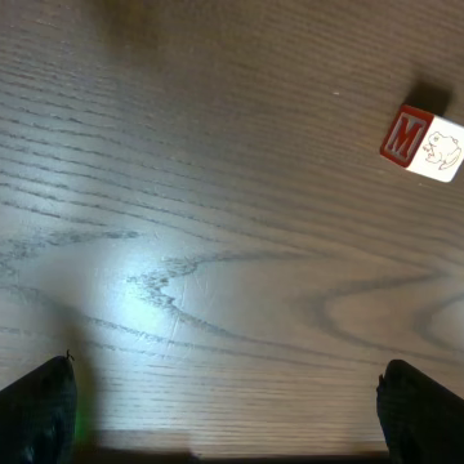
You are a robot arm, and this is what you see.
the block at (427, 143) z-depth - 21.3 cm
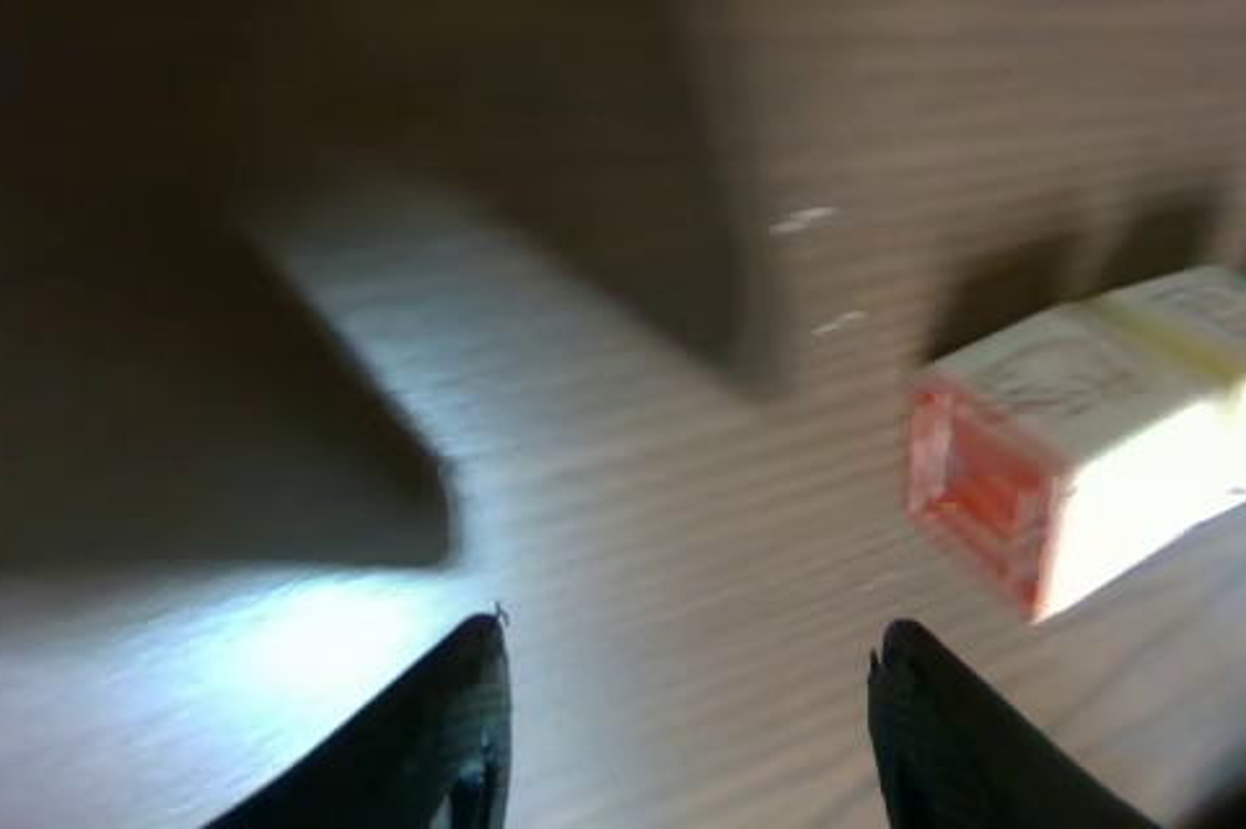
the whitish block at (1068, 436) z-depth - 11.1 cm
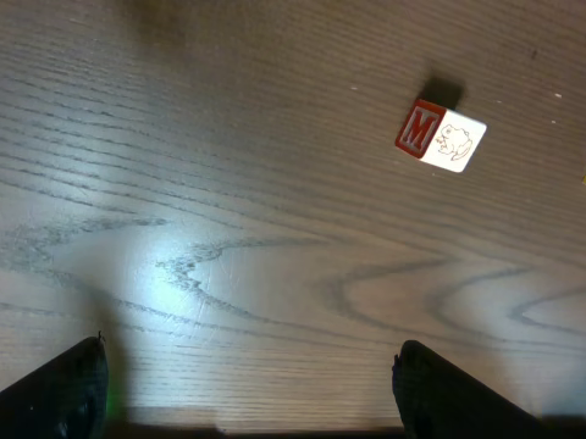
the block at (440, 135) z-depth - 21.3 cm
